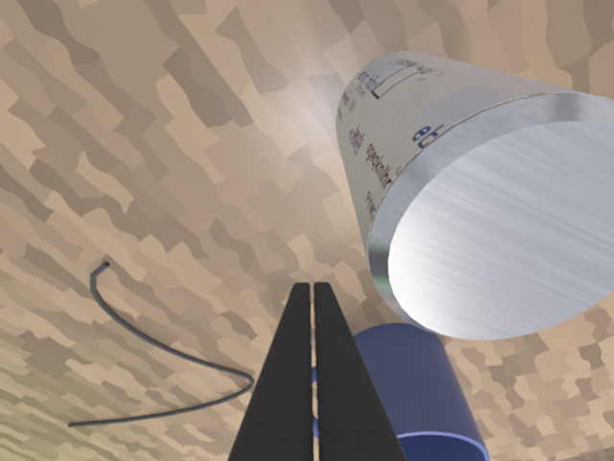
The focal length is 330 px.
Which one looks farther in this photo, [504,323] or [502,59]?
[502,59]

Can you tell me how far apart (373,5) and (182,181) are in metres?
0.135

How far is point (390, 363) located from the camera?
23.1 cm

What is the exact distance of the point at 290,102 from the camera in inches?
6.85

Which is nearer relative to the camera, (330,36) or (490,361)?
(330,36)

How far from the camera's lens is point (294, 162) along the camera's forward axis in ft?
0.628

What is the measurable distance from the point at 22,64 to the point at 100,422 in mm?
326

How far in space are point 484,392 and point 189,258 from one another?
287 millimetres

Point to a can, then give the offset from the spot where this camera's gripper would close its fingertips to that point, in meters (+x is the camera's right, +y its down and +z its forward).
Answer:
(479, 194), offset (0.033, -0.025, -0.028)

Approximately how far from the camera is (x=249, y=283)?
0.240 meters

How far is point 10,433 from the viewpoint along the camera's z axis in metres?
0.349

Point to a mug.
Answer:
[419, 394]

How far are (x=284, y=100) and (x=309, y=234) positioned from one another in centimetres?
8.4

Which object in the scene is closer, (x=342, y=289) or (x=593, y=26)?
(x=593, y=26)

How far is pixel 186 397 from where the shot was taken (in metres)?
0.313

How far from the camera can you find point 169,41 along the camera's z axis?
160 millimetres

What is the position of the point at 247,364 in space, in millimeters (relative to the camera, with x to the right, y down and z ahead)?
(-51, 116, 288)

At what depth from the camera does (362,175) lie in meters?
0.094

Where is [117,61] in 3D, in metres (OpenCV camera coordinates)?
(-0.094, -0.083, 0.164)
